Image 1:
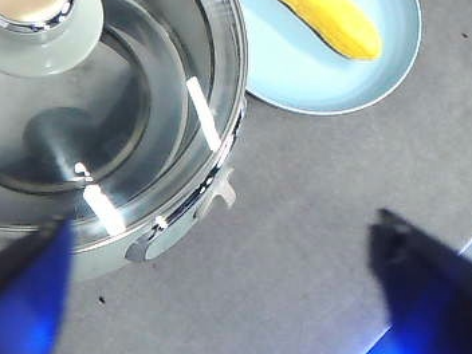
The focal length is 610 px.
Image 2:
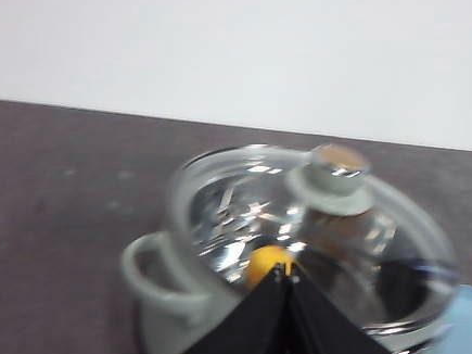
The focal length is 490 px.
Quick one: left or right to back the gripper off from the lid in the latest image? left
